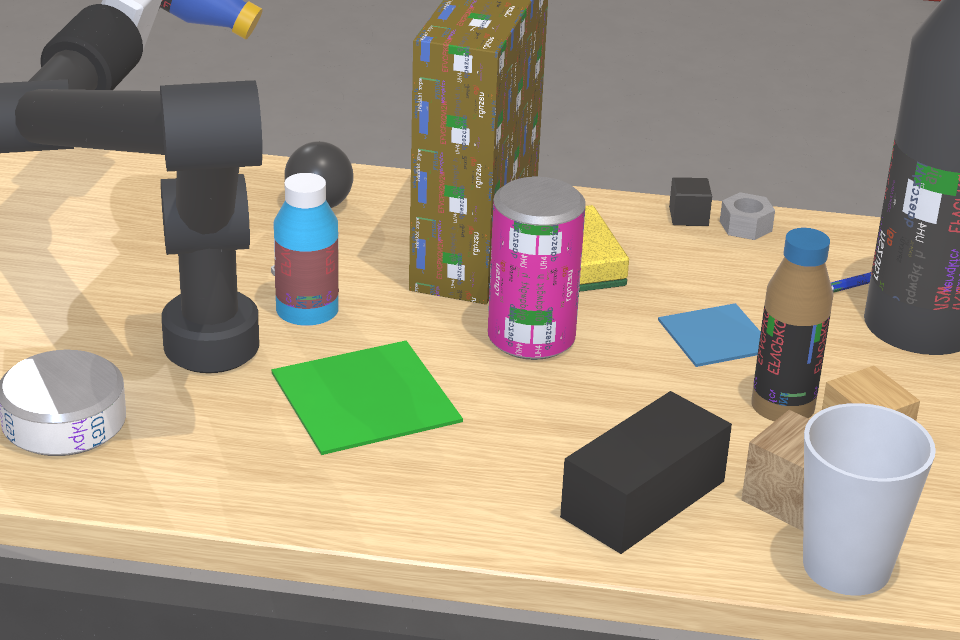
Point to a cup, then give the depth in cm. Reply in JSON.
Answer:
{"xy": [857, 507], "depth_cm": 115.5}

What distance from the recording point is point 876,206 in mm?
3355

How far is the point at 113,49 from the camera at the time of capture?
59.05 inches

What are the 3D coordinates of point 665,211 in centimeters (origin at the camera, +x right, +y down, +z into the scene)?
(15.5, -9.1, 160.3)

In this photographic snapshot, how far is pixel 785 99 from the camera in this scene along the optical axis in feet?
12.124

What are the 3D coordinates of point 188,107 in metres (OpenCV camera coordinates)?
(-0.175, -0.128, 1.150)

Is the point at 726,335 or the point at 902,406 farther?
the point at 726,335

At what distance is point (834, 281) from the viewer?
1503 mm

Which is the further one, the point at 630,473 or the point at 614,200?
the point at 614,200

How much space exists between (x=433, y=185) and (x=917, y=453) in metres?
0.430

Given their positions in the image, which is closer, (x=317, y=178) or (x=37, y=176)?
(x=317, y=178)

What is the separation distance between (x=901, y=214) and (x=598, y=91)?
2.334 m

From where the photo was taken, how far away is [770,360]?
1.335 meters

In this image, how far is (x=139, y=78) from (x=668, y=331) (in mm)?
2412

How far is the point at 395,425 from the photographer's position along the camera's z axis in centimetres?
133.2

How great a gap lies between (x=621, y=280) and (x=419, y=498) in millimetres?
311

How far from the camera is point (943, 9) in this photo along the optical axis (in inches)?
52.14

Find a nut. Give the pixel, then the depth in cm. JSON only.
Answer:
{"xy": [747, 216], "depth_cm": 155.9}

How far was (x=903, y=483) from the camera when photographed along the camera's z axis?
1.144 meters
